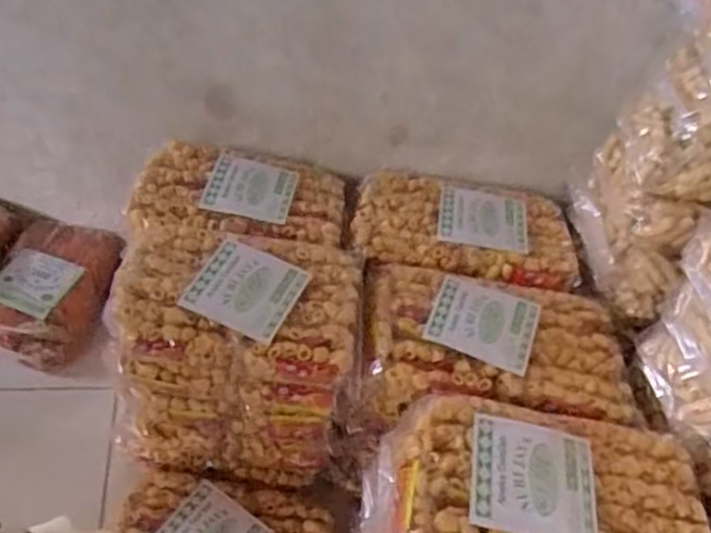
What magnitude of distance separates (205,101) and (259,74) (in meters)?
0.08

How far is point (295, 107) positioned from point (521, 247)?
0.32m

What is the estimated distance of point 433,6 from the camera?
77.3 cm

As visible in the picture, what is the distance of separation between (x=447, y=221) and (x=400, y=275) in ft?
0.34

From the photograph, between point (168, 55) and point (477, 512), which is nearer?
point (477, 512)

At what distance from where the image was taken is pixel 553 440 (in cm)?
60.9

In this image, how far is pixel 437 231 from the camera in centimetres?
81.0

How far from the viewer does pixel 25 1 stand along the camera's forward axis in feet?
2.54

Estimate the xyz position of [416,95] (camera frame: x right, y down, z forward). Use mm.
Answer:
(72, -207, 851)

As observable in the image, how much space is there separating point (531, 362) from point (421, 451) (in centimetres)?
16.7

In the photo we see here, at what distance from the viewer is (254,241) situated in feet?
2.43

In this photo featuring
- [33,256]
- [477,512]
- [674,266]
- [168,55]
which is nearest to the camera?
[477,512]

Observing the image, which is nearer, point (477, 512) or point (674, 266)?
point (477, 512)

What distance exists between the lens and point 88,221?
0.99m

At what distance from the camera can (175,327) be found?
2.164 ft

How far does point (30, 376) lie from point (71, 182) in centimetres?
27.4

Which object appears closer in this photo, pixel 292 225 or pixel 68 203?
pixel 292 225

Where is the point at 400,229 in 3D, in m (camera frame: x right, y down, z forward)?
(0.050, -0.043, 0.812)

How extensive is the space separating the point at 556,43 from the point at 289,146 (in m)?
0.34

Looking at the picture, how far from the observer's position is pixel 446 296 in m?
0.73

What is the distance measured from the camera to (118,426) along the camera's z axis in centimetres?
80.9

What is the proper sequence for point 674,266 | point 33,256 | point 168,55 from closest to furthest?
point 674,266 → point 168,55 → point 33,256

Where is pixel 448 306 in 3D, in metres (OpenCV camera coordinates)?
(0.093, 0.041, 0.717)
